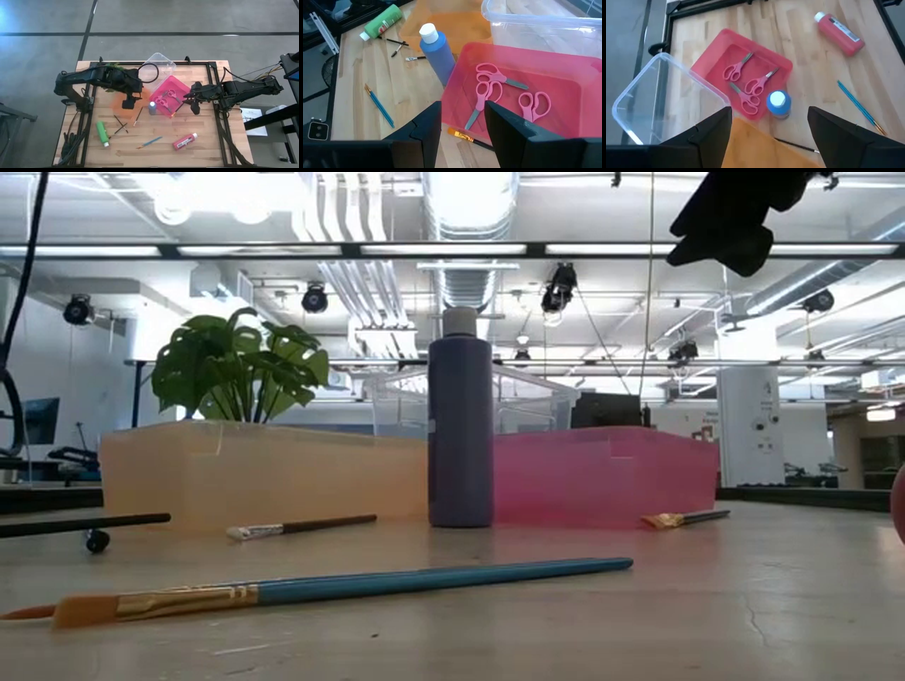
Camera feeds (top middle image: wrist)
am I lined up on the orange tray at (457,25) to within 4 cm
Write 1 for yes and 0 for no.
0
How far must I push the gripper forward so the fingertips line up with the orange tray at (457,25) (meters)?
0.41
